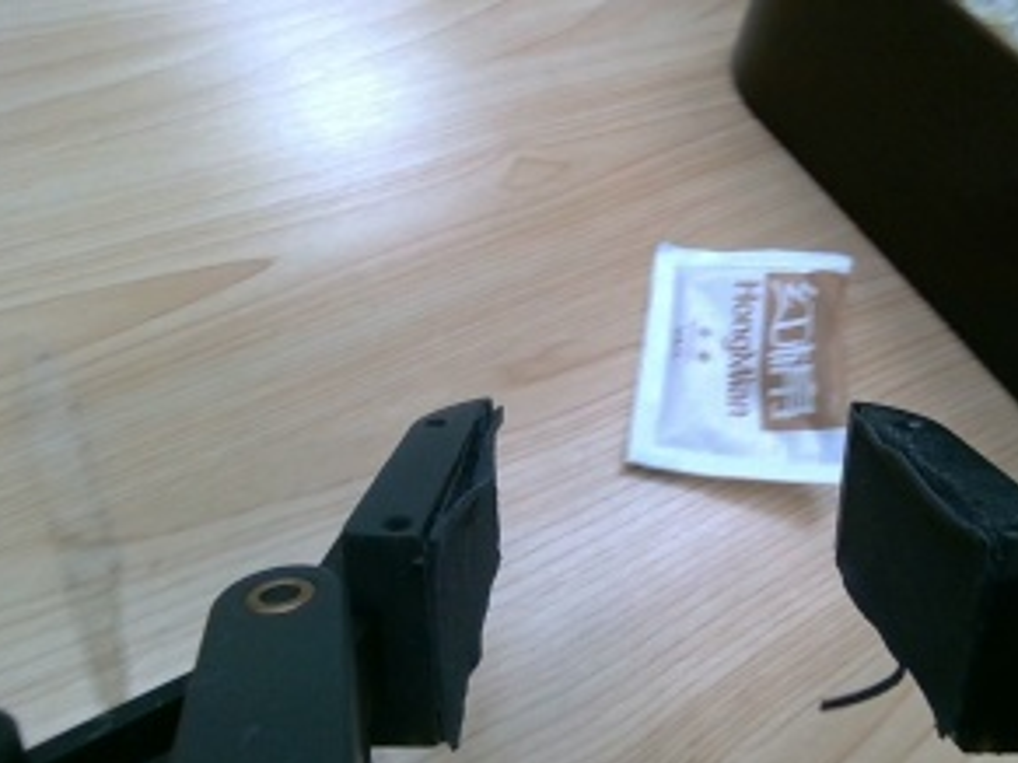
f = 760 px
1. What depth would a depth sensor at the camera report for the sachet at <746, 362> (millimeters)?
179 millimeters.
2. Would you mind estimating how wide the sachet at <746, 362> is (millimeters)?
47 millimeters.
